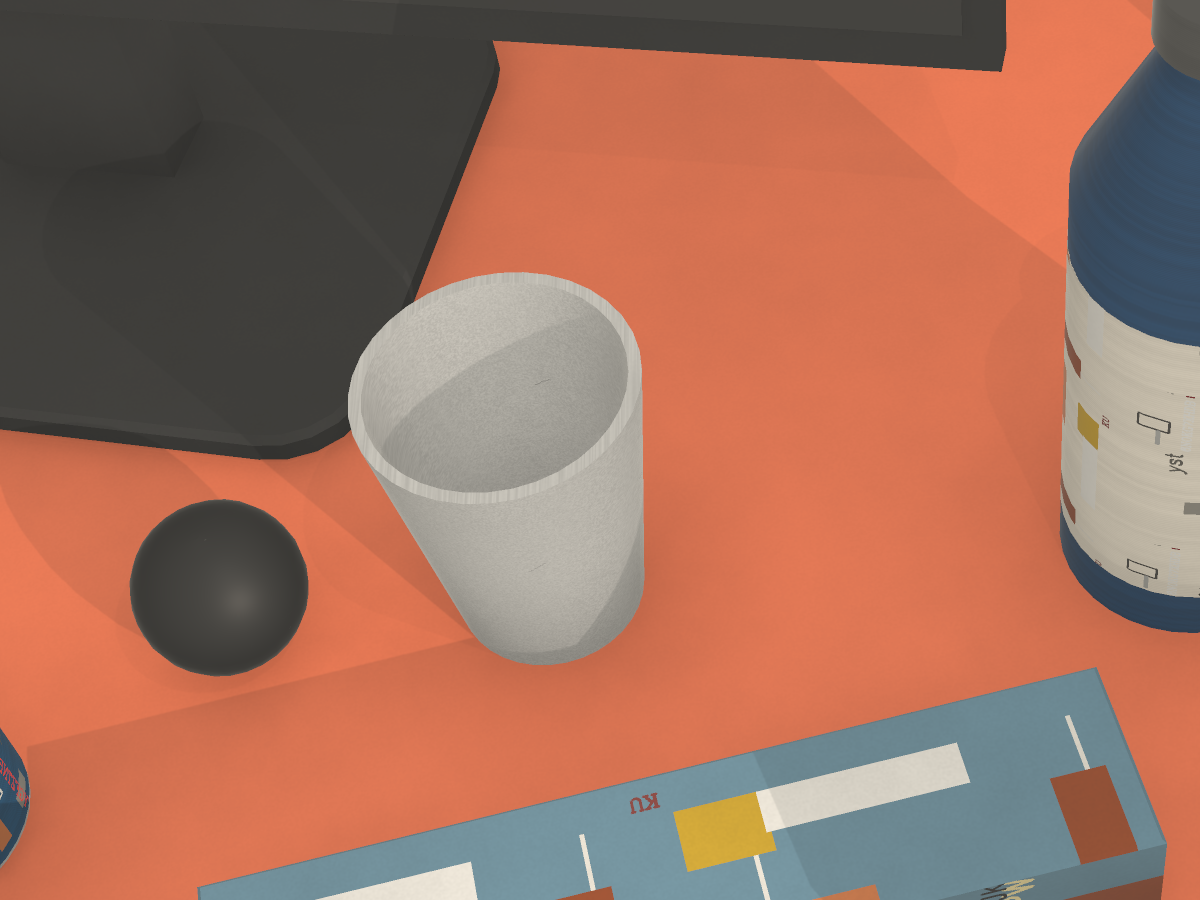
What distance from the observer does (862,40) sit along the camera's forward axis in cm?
52.8

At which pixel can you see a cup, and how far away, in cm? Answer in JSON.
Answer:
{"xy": [510, 423], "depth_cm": 53.9}

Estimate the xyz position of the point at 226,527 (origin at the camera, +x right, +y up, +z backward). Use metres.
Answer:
(-0.088, -0.018, -0.526)

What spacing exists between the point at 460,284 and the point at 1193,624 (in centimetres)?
18.7

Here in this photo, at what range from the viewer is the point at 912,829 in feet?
1.491

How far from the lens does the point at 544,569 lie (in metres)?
0.498

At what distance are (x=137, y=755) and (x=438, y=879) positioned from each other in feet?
0.363

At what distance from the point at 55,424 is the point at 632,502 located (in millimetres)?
182

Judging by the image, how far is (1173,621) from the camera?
515mm

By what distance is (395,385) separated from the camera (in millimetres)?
510

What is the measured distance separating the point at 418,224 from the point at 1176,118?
26.1 cm

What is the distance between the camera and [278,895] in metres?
0.467

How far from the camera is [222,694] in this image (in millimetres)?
547

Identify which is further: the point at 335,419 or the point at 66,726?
the point at 335,419

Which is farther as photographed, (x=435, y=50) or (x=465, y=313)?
(x=435, y=50)

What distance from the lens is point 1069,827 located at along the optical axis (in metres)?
0.450

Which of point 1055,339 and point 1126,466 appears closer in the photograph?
point 1126,466

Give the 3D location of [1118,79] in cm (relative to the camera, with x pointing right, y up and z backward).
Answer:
(14.7, 10.5, -63.1)
